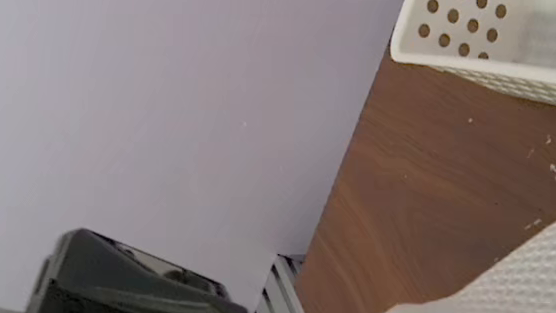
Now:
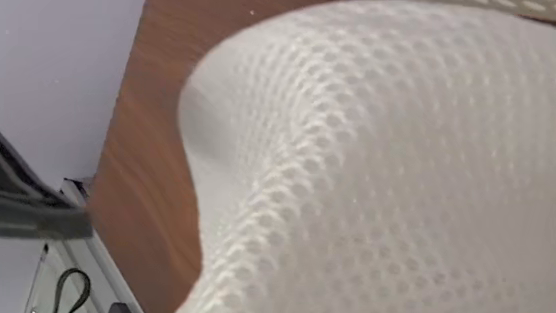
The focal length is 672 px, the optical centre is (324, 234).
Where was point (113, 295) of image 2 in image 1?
out of view
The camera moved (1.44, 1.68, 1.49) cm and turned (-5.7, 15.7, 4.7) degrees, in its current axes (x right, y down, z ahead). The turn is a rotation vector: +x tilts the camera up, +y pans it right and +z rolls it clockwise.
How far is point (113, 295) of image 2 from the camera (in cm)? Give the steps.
In image 1: out of view, so can't triangulate
Depth ≈ 57.0 cm
